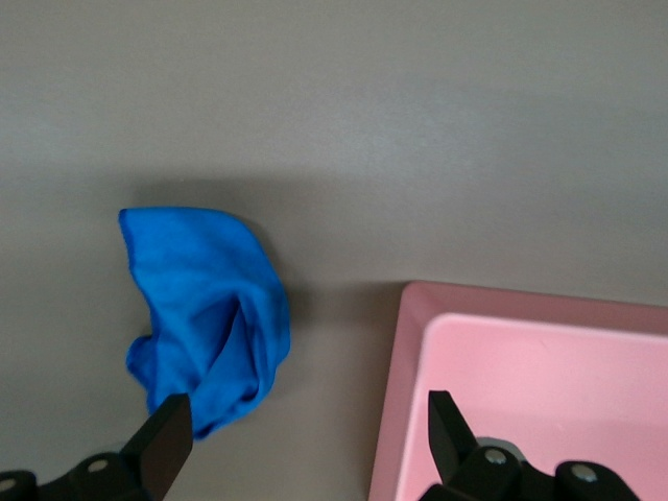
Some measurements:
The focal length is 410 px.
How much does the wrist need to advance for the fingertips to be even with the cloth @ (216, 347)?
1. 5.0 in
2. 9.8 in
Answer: 1
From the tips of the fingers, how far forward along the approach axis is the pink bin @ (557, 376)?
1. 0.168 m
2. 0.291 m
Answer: 1
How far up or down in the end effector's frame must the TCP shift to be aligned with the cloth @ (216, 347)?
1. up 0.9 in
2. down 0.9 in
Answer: 2
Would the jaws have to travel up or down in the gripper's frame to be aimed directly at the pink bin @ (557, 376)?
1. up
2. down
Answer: 2
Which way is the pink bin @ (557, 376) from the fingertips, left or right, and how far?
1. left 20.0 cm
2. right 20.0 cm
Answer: 2
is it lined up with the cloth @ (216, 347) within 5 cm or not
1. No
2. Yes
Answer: 1
